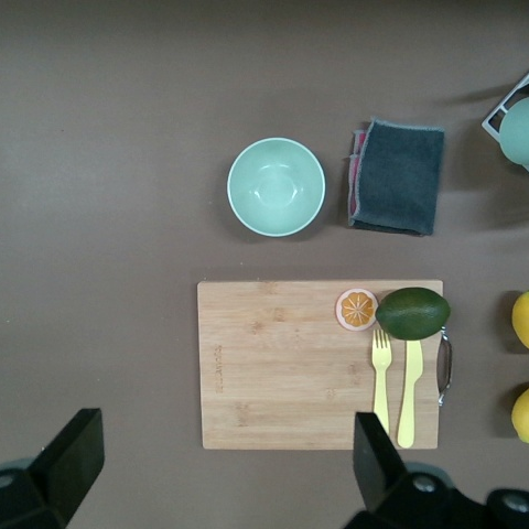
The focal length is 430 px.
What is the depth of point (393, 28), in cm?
55.4
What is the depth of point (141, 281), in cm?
59.7
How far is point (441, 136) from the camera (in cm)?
55.2
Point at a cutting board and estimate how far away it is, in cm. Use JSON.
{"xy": [288, 377], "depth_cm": 58.8}
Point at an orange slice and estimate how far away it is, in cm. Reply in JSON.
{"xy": [357, 305], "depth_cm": 57.0}
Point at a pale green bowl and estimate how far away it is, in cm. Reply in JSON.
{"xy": [276, 187], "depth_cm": 56.5}
